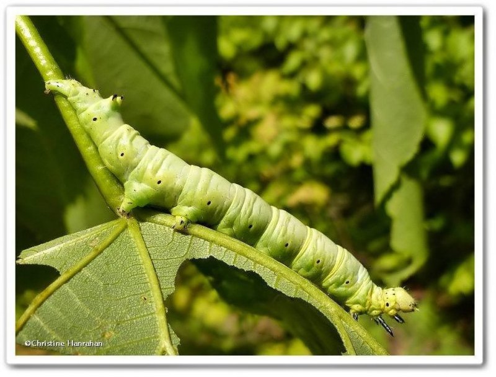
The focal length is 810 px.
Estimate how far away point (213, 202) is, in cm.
8.9
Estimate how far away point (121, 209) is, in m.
0.08
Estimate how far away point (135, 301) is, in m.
0.08
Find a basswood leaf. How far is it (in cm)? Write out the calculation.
Position in the image: (143, 282)
Edge pixels: (19, 262), (376, 341)
Span in pixels = √((376 − 19)² + (341 − 262)²) = 366 px
True span ≈ 3.8 cm
Depth = focal length × true span / span in pixels = 810 × 3.8 / 366 = 8.4 cm
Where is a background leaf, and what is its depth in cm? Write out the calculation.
Position in the image: (393, 98)
Edge pixels: (382, 198), (393, 16)
Span in pixels = √((393 − 382)² + (198 − 16)²) = 182 px
True span ≈ 2.5 cm
Depth = focal length × true span / span in pixels = 810 × 2.5 / 182 = 11.1 cm
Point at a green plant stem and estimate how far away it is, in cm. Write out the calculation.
Position in the image: (69, 114)
Edge pixels: (19, 15), (118, 212)
Span in pixels = √((118 − 19)² + (212 − 15)²) = 220 px
True span ≈ 2.2 cm
Depth = focal length × true span / span in pixels = 810 × 2.2 / 220 = 8.1 cm
